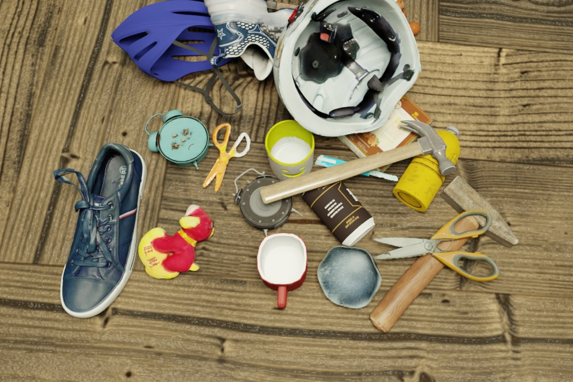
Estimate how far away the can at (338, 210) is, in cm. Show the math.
Opposite edges: (317, 188), (361, 239)
Physical size across the line of sight ~ 11.8 cm
Size in pixels = sqrt((361 - 317)**2 + (239 - 188)**2) = 67 px
Focal length ~ 550 px
Depth = focal length * physical size / size in pixels = 550 * 11.8 / 67 = 96.9 cm
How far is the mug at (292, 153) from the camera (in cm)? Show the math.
Opposite edges: (285, 120), (285, 179)
Physical size across the line of sight ~ 10.6 cm
Size in pixels = 179 - 120 = 59 px
Depth = focal length * physical size / size in pixels = 550 * 10.6 / 59 = 98.8 cm
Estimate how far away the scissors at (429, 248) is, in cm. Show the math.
Opposite edges: (374, 239), (491, 224)
Physical size across the line of sight ~ 20.2 cm
Size in pixels = sqrt((491 - 374)**2 + (239 - 224)**2) = 118 px
Depth = focal length * physical size / size in pixels = 550 * 20.2 / 118 = 94.2 cm
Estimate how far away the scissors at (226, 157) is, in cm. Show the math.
Opposite edges: (229, 123), (215, 191)
Physical size across the line of sight ~ 12.6 cm
Size in pixels = sqrt((229 - 215)**2 + (191 - 123)**2) = 69 px
Depth = focal length * physical size / size in pixels = 550 * 12.6 / 69 = 100.4 cm
